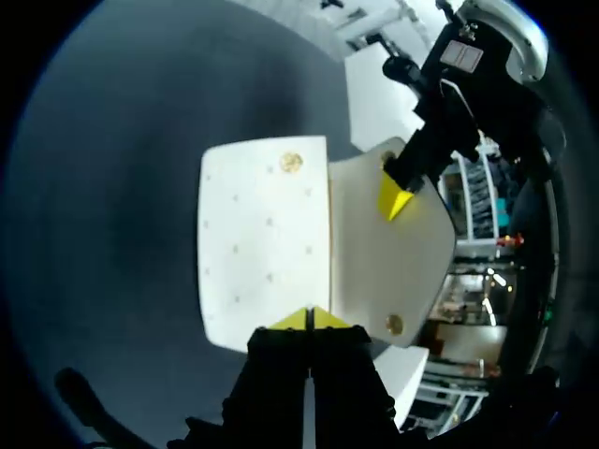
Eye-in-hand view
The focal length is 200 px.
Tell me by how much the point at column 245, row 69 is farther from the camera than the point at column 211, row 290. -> 4.8 cm behind.
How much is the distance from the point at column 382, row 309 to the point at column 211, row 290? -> Around 17.2 cm, point to point.
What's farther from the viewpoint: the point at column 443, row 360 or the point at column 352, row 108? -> That would be the point at column 443, row 360.
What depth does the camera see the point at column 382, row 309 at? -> Approximately 16.2 cm.
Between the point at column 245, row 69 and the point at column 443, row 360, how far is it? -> 363.2 cm
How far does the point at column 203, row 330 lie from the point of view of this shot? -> Somewhere near 19.1 cm.
